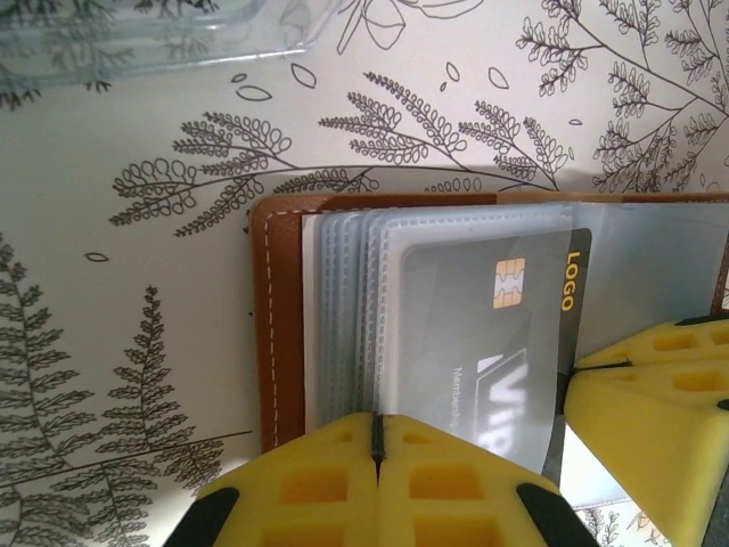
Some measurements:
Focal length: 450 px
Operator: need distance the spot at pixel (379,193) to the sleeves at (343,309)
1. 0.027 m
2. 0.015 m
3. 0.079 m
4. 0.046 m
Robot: 1.
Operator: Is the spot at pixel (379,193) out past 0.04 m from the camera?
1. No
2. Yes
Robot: 2.
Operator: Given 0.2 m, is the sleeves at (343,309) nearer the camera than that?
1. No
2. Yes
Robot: 2.
